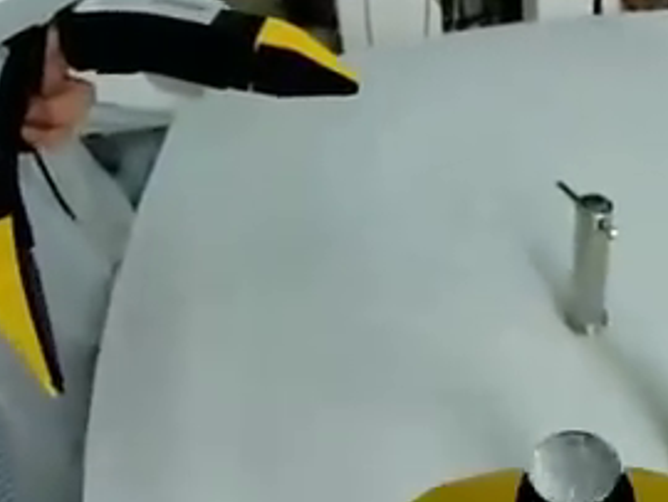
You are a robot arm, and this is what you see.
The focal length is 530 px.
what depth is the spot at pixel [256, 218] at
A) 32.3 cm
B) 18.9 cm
A
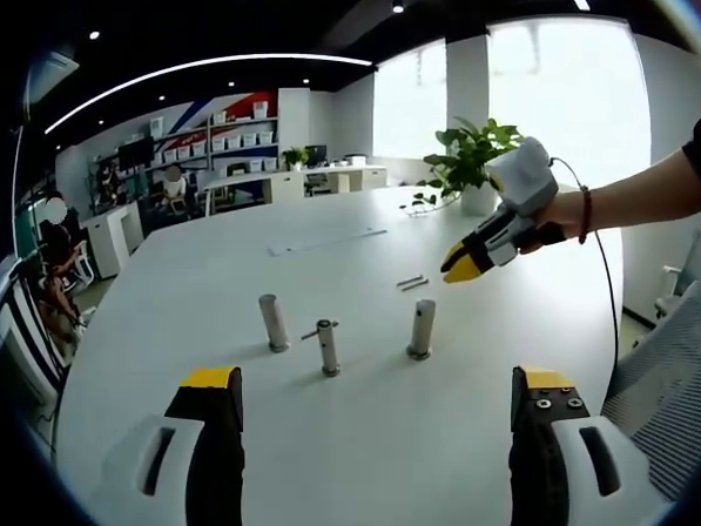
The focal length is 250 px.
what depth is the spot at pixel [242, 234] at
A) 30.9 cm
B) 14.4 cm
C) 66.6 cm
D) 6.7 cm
C
